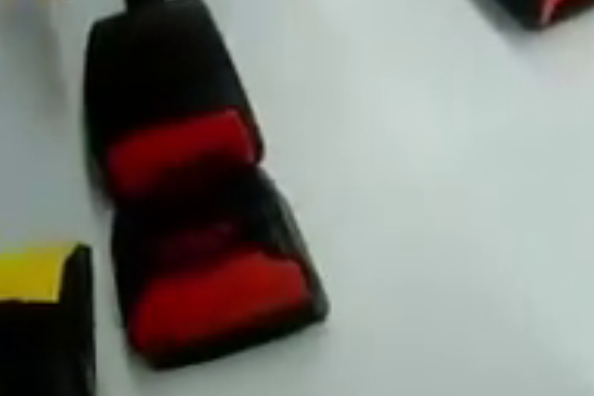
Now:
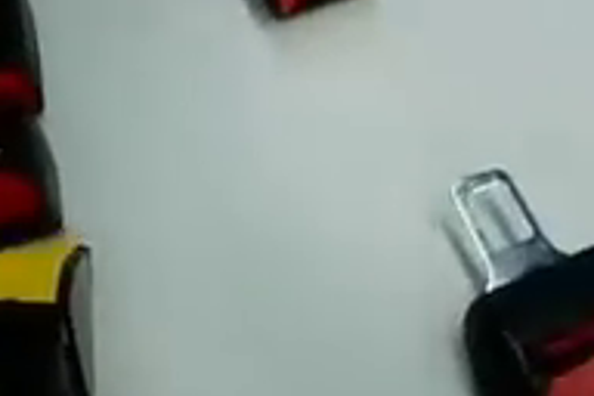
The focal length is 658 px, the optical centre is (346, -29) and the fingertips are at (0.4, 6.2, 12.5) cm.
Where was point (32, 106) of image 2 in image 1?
[253, 158]
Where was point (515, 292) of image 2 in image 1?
out of view
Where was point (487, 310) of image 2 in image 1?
out of view
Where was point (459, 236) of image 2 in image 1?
out of view
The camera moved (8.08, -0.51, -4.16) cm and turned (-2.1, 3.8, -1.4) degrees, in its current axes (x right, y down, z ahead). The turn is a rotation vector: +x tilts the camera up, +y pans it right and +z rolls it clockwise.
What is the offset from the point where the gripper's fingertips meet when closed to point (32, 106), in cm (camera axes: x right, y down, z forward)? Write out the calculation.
Match in image 1: (253, 158)
Lens distortion: too large to triangulate
Depth by eye ~ 23.1 cm
Right of the camera ~ -12.2 cm
Down from the camera ~ 5.2 cm
Offset = (right, down, depth) - fingertips = (-12.2, 5.2, 23.1) - (0.4, 6.2, 12.5) = (-12.6, -1.0, 10.6) cm
Between the fingers? no
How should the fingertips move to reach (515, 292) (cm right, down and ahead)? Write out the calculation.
Match in image 1: out of view, so can't triangulate
Depth by eye ~ 15.9 cm
Right of the camera ~ 4.6 cm
Down from the camera ~ 8.7 cm
Offset = (right, down, depth) - fingertips = (4.6, 8.7, 15.9) - (0.4, 6.2, 12.5) = (4.2, 2.5, 3.4) cm
Between the fingers? no
